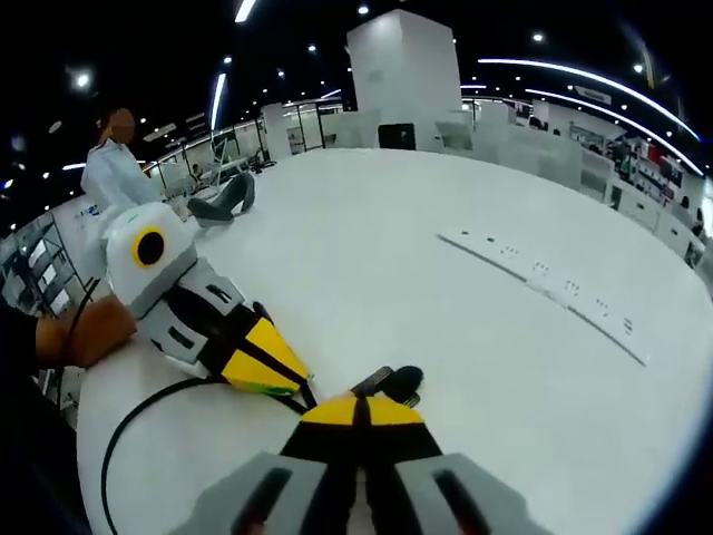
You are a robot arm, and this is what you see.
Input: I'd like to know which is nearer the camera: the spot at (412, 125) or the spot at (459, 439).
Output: the spot at (459, 439)
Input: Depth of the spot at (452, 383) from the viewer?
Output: approximately 130 mm
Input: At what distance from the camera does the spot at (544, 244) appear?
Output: approximately 234 mm
